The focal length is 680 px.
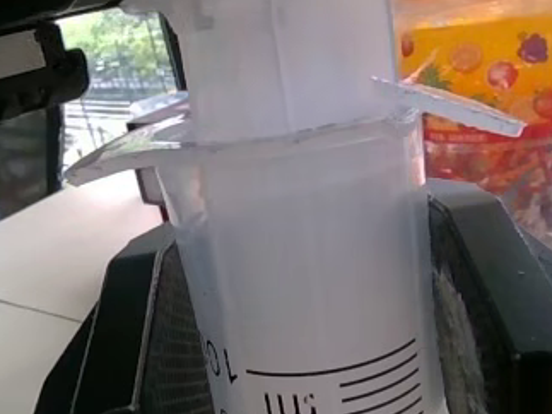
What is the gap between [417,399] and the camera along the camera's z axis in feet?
0.298

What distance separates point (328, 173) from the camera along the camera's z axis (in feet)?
0.258

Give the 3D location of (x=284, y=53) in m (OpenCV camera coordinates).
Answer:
(0.001, -0.018, 0.078)

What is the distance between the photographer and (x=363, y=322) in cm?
8.5

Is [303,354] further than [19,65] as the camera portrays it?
No

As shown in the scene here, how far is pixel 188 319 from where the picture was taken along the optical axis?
93mm

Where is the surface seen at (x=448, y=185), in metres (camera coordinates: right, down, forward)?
(0.024, -0.003, 0.095)

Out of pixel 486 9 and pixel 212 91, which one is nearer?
pixel 212 91

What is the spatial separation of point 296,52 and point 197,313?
0.038m

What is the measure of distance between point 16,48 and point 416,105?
0.081 metres

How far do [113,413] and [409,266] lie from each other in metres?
0.041

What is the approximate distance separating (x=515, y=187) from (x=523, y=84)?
6.5cm

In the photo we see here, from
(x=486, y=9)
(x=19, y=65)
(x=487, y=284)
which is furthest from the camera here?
(x=486, y=9)

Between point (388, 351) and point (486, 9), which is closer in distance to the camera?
point (388, 351)

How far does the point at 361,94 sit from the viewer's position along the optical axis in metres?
0.082

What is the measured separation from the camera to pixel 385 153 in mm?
81

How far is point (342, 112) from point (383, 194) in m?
0.011

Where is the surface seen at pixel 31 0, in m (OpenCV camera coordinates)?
(-0.031, -0.026, 0.083)

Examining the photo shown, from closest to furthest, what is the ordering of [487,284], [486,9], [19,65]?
1. [487,284]
2. [19,65]
3. [486,9]

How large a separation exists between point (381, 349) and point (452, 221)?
0.060ft

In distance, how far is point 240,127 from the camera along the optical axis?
80 millimetres

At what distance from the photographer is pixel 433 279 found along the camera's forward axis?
0.090 m

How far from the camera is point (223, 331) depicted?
88 mm
